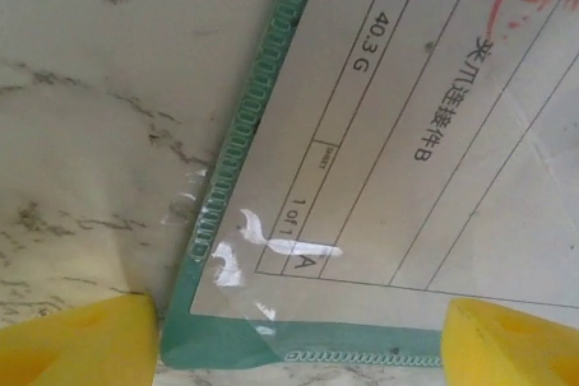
Starting from the current fingertip position, how should the arm move in the gripper frame to reach the folder at (x=223, y=339)?

Left: 15 mm, down: 6 mm, forward: 0 mm.

